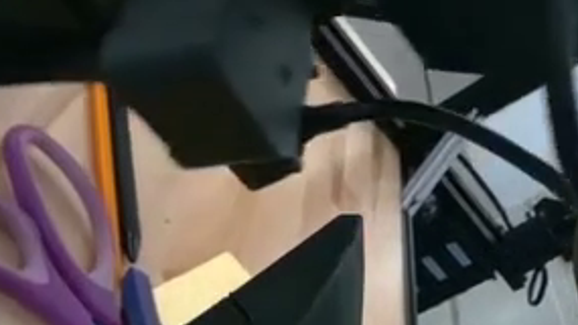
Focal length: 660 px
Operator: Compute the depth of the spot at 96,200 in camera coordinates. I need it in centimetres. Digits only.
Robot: 34.6
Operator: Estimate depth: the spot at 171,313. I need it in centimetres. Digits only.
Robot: 35.4
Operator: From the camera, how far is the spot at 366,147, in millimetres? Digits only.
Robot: 707
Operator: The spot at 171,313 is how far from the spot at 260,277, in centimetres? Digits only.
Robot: 28.3
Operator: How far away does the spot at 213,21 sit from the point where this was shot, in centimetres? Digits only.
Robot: 16.1
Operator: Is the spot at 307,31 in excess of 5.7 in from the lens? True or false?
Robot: True.
